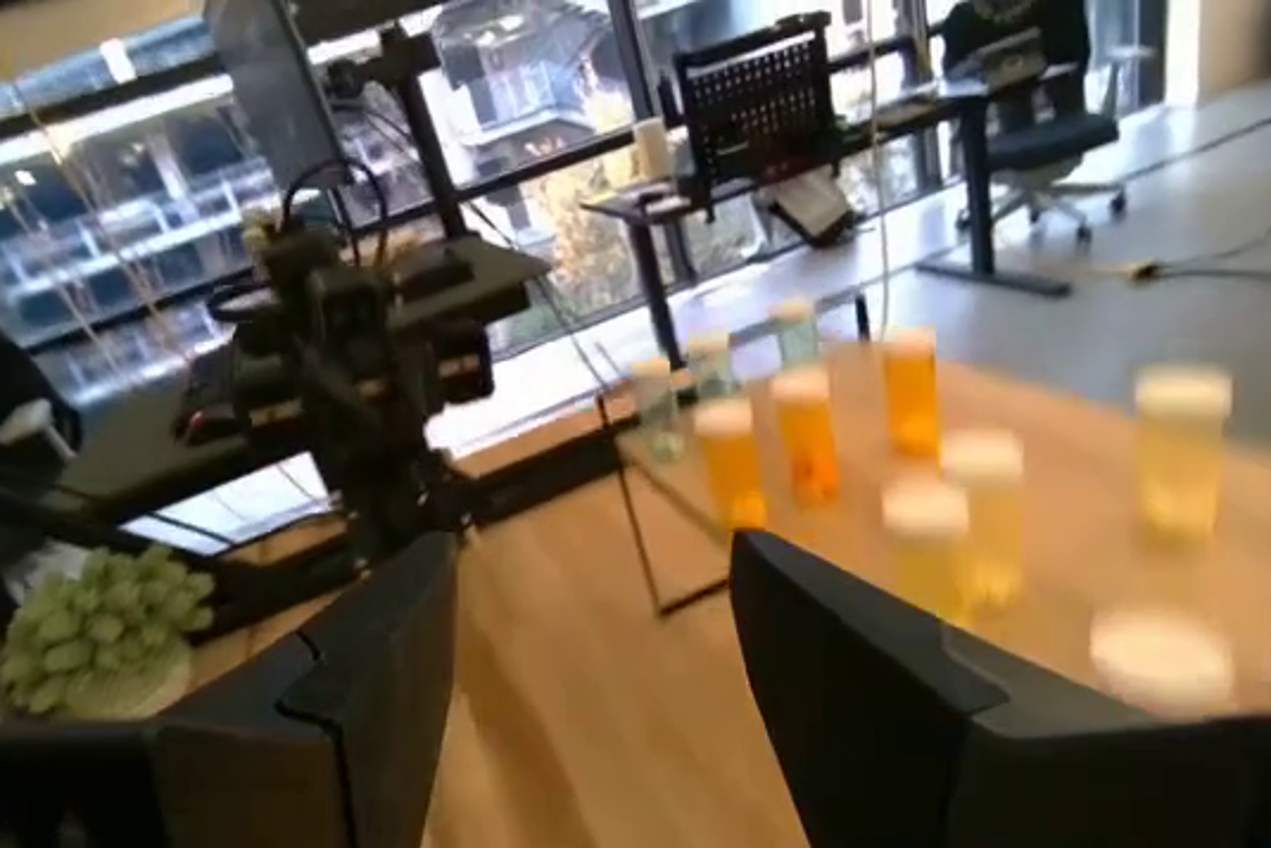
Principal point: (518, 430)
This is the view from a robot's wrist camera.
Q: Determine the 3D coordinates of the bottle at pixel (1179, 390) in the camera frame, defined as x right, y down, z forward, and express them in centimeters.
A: (22.8, -1.3, 26.9)
